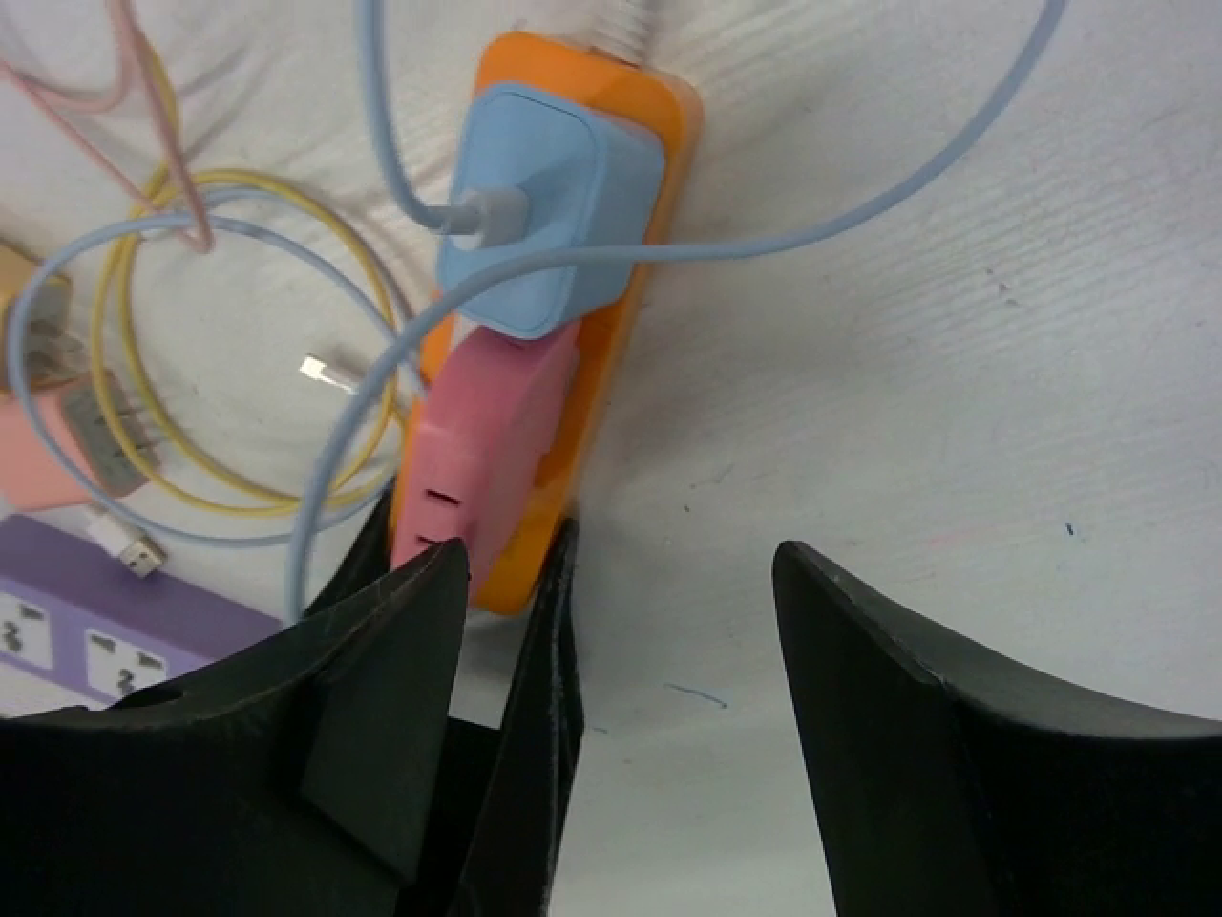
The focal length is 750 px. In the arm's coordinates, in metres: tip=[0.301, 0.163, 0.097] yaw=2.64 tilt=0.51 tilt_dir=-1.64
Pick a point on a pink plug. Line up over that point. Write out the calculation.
Pink plug: at (489, 415)
Going straight down, the gripper lands at: (687, 418)
Gap right in the image ≈ -0.029 m
Gap up in the image ≈ 0.026 m
Image right, in the arm's axes = (cos(yaw), sin(yaw)) = (cos(2.64), sin(2.64)) = (-0.877, 0.481)
Image up, in the arm's axes = (-sin(yaw), cos(yaw)) = (-0.481, -0.877)
Move = gap right × image right + gap up × image up = -0.029 × (-0.877, 0.481) + 0.026 × (-0.481, -0.877) = (0.013, -0.037) m
Goal = tip + move = (0.301, 0.163) + (0.013, -0.037) = (0.314, 0.126) m
Distance to move = √(0.013² + (-0.037)²) = 0.039 m
Lined up before the move (within 0.02 m)? 0.039 ≥ 0.02, so no
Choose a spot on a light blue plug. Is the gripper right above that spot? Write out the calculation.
Light blue plug: at (587, 167)
Going straight down, the gripper lands at: (687, 418)
Gap right in the image ≈ -0.011 m
Gap up in the image ≈ 0.073 m
Image right, in the arm's axes = (cos(yaw), sin(yaw)) = (cos(2.64), sin(2.64)) = (-0.877, 0.481)
Image up, in the arm's axes = (-sin(yaw), cos(yaw)) = (-0.481, -0.877)
Move = gap right × image right + gap up × image up = -0.011 × (-0.877, 0.481) + 0.073 × (-0.481, -0.877) = (-0.025, -0.069) m
Goal = tip + move = (0.301, 0.163) + (-0.025, -0.069) = (0.276, 0.094) m
Distance to move = √((-0.025)² + (-0.069)²) = 0.073 m
Lined up (within 0.02 m)? 0.073 ≥ 0.02, so no
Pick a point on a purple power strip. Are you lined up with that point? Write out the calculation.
Purple power strip: at (104, 631)
Going straight down, the gripper lands at: (687, 418)
Gap right in the image ≈ -0.211 m
Gap up in the image ≈ -0.091 m
Image right, in the arm's axes = (cos(yaw), sin(yaw)) = (cos(2.64), sin(2.64)) = (-0.877, 0.481)
Image up, in the arm's axes = (-sin(yaw), cos(yaw)) = (-0.481, -0.877)
Move = gap right × image right + gap up × image up = -0.211 × (-0.877, 0.481) + (-0.091) × (-0.481, -0.877) = (0.229, -0.022) m
Goal = tip + move = (0.301, 0.163) + (0.229, -0.022) = (0.530, 0.141) m
Distance to move = √(0.229² + (-0.022)²) = 0.230 m
Lined up (within 0.02 m)? 0.230 ≥ 0.02, so no
